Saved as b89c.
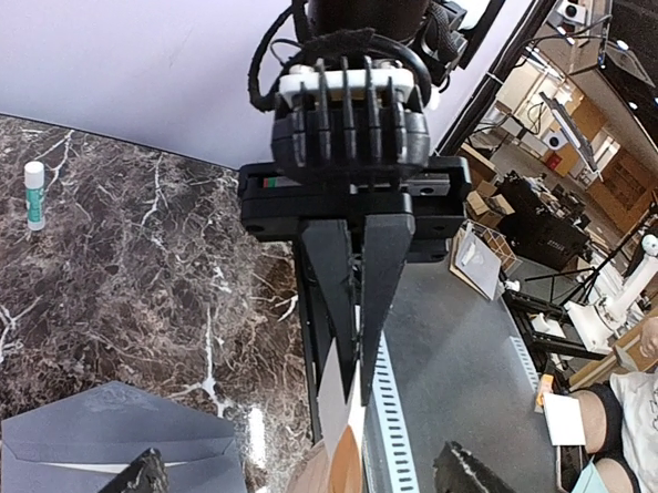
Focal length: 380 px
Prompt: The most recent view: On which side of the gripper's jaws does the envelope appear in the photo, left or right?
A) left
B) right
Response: A)

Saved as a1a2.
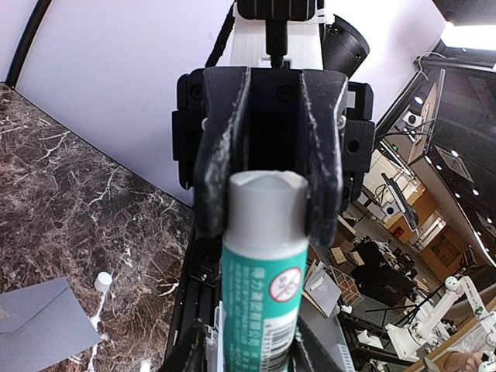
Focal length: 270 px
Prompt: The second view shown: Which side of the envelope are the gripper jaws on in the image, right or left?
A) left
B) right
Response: B)

